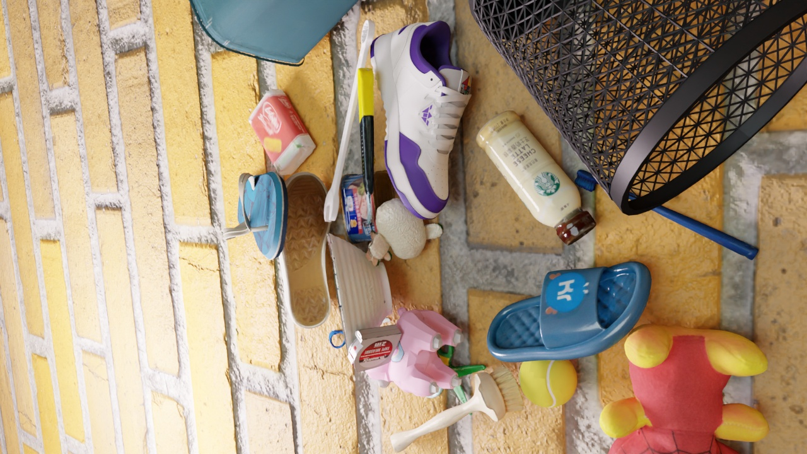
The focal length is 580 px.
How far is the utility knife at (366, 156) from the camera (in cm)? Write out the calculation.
Edge pixels: (364, 68), (370, 224)
Actual span parallel to the image plane ≈ 19.8 cm
Apparent span = √((370 - 364)² + (224 - 68)²) = 156 px
Depth = focal length × actual span / apparent span = 580 × 19.8 / 156 = 73.6 cm
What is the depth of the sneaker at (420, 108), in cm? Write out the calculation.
Edge pixels: (408, 24), (435, 217)
Actual span parallel to the image plane ≈ 23.6 cm
Apparent span = √((435 - 408)² + (217 - 24)²) = 195 px
Depth = focal length × actual span / apparent span = 580 × 23.6 / 195 = 70.2 cm
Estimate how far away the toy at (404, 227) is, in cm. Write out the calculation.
Edge pixels: (372, 234), (441, 234)
Actual span parallel to the image plane ≈ 9.1 cm
Apparent span = 441 - 372 = 69 px
Depth = focal length × actual span / apparent span = 580 × 9.1 / 69 = 76.5 cm
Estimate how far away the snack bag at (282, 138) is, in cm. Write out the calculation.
Edge pixels: (262, 97), (299, 165)
Actual span parallel to the image plane ≈ 12.1 cm
Apparent span = √((299 - 262)² + (165 - 97)²) = 77 px
Depth = focal length × actual span / apparent span = 580 × 12.1 / 77 = 91.1 cm
